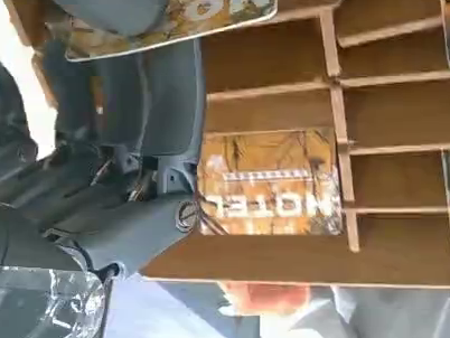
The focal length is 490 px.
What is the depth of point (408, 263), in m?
0.18
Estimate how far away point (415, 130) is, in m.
0.16
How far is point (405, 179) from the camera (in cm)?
17.1
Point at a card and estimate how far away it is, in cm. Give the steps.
Position in the image: (268, 176)
Edge pixels: (265, 133), (272, 235)
Size in the image = √((272 − 265)² + (235 − 133)²) = 102 px
Real size ≈ 3.8 cm
Depth = focal length × real size / size in the image = 490 × 3.8 / 102 = 18.3 cm
